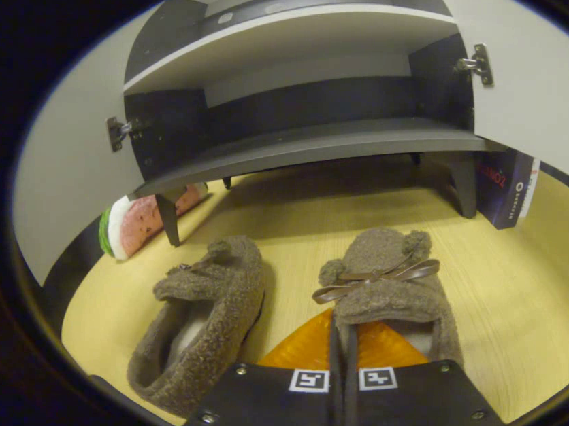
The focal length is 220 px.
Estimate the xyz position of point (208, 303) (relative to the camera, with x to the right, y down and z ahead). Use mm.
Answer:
(-64, 78, 152)

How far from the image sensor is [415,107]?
0.359m

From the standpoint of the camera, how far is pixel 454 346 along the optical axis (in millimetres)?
64

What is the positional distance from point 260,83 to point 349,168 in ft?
1.033

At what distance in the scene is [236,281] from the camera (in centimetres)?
16.6

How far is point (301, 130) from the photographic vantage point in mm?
361

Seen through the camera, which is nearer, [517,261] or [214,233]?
[517,261]

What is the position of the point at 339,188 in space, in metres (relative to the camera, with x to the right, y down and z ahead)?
(0.100, -0.052, 0.389)

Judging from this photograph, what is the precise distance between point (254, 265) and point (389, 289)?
0.128 m

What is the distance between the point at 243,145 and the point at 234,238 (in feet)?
0.654

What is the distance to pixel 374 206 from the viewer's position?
0.304 metres

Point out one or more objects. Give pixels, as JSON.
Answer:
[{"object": "yellow floor", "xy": [544, 297]}]

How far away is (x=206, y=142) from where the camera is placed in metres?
0.495

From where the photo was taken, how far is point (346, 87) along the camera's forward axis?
386mm

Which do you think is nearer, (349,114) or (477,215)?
(477,215)

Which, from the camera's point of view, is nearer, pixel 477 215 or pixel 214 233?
pixel 477 215

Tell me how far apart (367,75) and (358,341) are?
0.514 meters

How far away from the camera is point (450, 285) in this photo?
14.9 centimetres
